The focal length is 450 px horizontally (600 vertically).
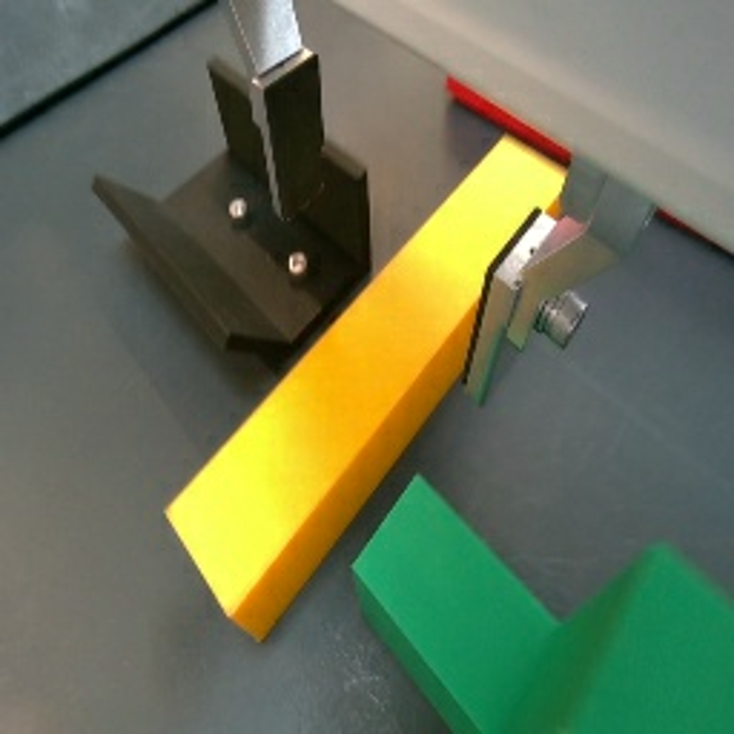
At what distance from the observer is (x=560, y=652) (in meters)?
0.096

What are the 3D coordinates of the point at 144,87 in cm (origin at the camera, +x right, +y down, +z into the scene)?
(-16.3, -16.0, 33.8)

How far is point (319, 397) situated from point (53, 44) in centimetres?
33.0

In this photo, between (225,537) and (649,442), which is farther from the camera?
(649,442)

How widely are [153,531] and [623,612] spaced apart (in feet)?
0.576

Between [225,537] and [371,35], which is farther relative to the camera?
[371,35]

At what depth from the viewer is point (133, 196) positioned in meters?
0.243

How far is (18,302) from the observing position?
0.251m

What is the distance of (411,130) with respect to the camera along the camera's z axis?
0.951 feet

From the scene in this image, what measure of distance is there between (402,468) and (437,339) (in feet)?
0.152

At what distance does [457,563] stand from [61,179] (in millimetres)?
313

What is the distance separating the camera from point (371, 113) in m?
0.301

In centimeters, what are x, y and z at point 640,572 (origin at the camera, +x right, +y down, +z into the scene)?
(4.7, 2.6, 7.4)

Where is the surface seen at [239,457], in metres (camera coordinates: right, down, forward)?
(-0.042, 0.024, 0.158)

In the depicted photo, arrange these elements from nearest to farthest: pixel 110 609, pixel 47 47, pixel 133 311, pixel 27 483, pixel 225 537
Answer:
1. pixel 225 537
2. pixel 110 609
3. pixel 27 483
4. pixel 133 311
5. pixel 47 47

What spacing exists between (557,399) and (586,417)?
1.3 cm

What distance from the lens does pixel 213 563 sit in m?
0.142

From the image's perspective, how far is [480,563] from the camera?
129mm

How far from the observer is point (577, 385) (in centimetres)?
20.3

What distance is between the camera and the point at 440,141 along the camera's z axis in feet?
0.929

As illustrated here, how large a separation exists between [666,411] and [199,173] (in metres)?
0.269

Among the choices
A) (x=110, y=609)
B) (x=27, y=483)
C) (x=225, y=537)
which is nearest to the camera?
(x=225, y=537)

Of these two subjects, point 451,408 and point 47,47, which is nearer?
point 451,408
